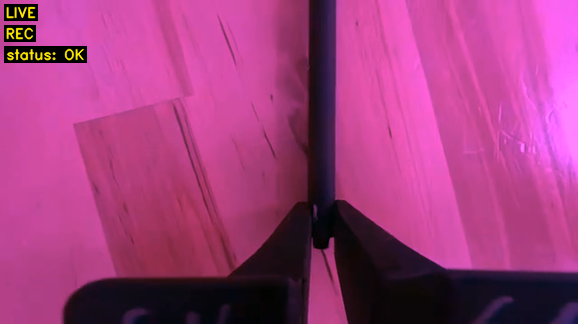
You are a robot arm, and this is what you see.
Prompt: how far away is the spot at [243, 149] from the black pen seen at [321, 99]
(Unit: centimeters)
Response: 2.8

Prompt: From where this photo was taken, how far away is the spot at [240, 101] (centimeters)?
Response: 8.9

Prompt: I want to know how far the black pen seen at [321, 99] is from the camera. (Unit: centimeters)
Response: 9.0

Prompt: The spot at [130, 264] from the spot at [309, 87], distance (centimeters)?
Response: 7.7

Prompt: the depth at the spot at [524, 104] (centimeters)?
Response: 10.0

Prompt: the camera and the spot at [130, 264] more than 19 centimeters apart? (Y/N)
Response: N

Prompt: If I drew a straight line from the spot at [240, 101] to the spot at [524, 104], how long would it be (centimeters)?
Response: 9.7

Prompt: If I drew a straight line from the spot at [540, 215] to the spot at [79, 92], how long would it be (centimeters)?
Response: 15.7

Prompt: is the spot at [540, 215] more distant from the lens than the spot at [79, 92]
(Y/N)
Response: Y

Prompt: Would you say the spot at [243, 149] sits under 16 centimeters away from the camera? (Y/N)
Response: Y

